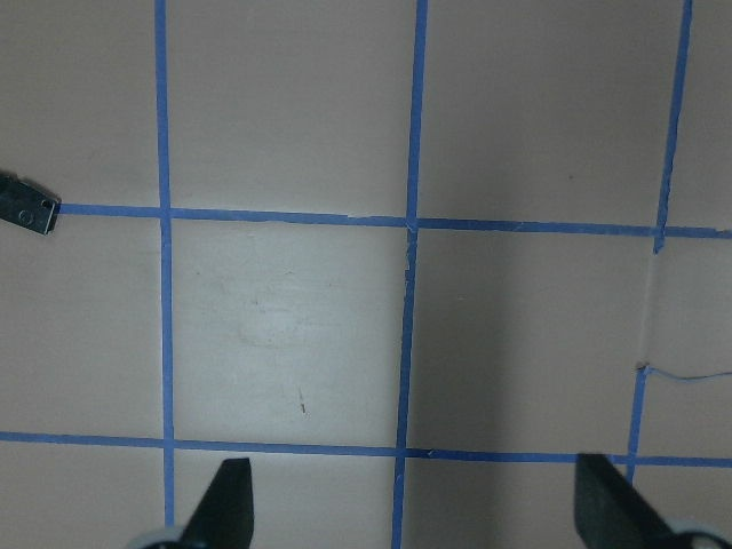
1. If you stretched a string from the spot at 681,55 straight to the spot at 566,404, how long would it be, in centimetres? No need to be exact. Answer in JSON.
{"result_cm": 35}
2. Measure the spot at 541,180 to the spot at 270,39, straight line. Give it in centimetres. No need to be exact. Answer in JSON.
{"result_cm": 29}
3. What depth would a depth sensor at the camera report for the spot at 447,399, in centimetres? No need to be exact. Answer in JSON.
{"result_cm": 54}
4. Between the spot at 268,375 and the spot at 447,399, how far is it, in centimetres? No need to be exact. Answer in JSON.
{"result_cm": 19}
